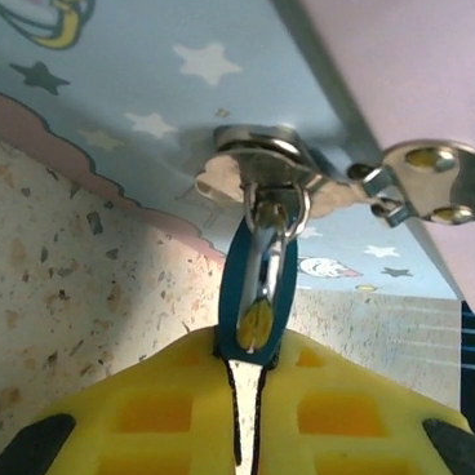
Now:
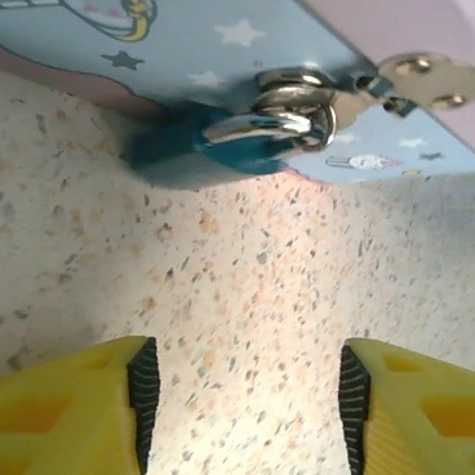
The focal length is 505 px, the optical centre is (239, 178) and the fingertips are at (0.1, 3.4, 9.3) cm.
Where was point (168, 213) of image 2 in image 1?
[69, 278]
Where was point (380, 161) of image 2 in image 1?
[336, 269]
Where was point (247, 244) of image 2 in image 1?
[161, 337]
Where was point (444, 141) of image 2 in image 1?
[417, 257]
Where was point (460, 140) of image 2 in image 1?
[437, 259]
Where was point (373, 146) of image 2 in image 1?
[335, 248]
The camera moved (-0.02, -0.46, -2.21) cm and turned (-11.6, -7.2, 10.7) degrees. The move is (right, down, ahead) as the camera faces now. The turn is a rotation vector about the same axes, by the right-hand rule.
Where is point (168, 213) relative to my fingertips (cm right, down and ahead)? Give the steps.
Same point in image 1: (69, 278)
Lens distortion: small
Corrected for the turn = (69, 278) rotated by (11.6, 7.2, -10.7) degrees = (151, 196)
Parallax in x = 151 - 168 = -17 px
Pixels from centre = 151 - 239 = -88 px
Depth = (focal length * move right - pixels from centre * move ahead) / parallax = (505 * (-0.02) - (-88) * (-2.21)) / (-17) = (-10.1 - 194.48) / (-17) = -204.58 / (-17) = 12.0 cm
Right of the camera = (x - centre x) * depth / focal length = (168 - 239) * 12.0 / 505 = -1.7 cm
Down from the camera = (y - centre y) * depth / focal length = (213 - 178) * 12.0 / 505 = 0.8 cm
From the fingertips = (right, down, depth) - fingertips = (-1.7, 0.8, 12.0) - (0.1, 3.4, 9.3) = (-1.8, -2.6, 2.7) cm
Is that point where the fingertips would close? no
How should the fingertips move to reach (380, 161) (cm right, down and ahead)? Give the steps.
Same point in image 1: (336, 269)
Lens distortion: small
Corrected for the turn = (336, 269) rotated by (11.6, 7.2, -10.7) degrees = (408, 142)
Parallax in x = 408 - 380 = 28 px
Pixels from centre = 408 - 239 = 169 px
Depth = (focal length * move right - pixels from centre * move ahead) / parallax = (505 * (-0.02) - 169 * (-2.21)) / 28 = (-10.1 - (-373.49)) / 28 = 363.39 / 28 = 13.0 cm
Right of the camera = (x - centre x) * depth / focal length = (380 - 239) * 13.0 / 505 = 3.6 cm
Down from the camera = (y - centre y) * depth / focal length = (161 - 178) * 13.0 / 505 = -0.4 cm
From the fingertips = (right, down, depth) - fingertips = (3.6, -0.4, 13.0) - (0.1, 3.4, 9.3) = (3.5, -3.8, 3.7) cm
Is that point where the fingertips would close? no
